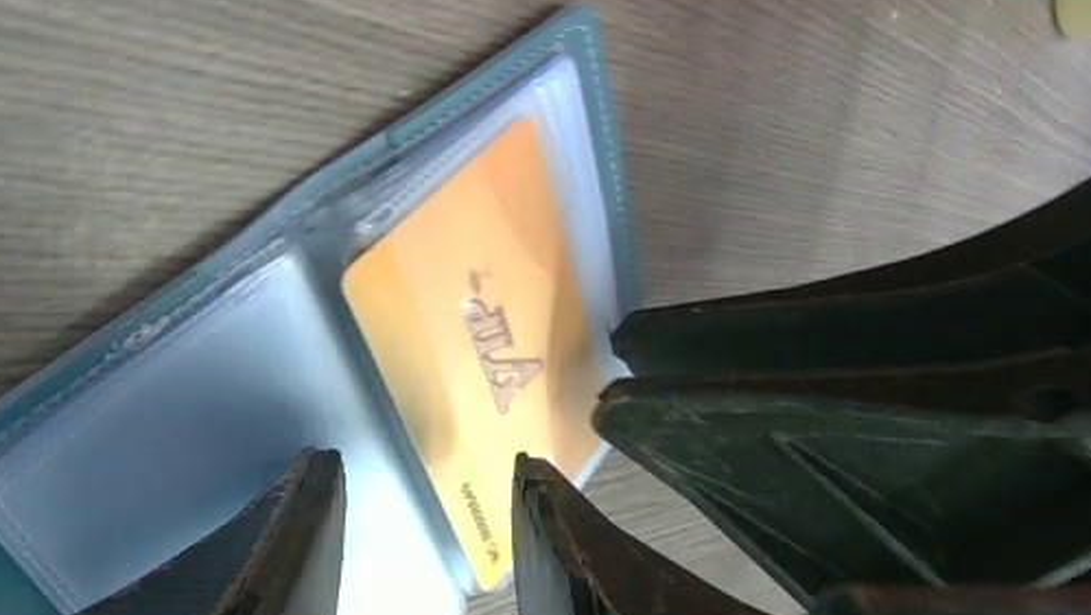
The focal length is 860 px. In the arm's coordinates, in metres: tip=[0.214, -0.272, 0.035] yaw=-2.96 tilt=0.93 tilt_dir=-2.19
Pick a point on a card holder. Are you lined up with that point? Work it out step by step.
Card holder: pixel (414, 314)
Going straight down, the gripper lands at: (371, 455)
Offset right in the picture ≈ 0.007 m
Offset up in the picture ≈ 0.026 m
Picture right, in the arm's axes = (cos(yaw), sin(yaw)) = (cos(-2.96), sin(-2.96)) = (-0.984, -0.181)
Picture up, in the arm's axes = (-sin(yaw), cos(yaw)) = (0.181, -0.984)
Move = offset right × picture right + offset up × picture up = 0.007 × (-0.984, -0.181) + 0.026 × (0.181, -0.984) = (-0.002, -0.027) m
Goal = tip + move = (0.214, -0.272) + (-0.002, -0.027) = (0.212, -0.299) m
Distance to move = √((-0.002)² + (-0.027)²) = 0.027 m
Lined up (within 0.02 m)? 0.027 ≥ 0.02, so no
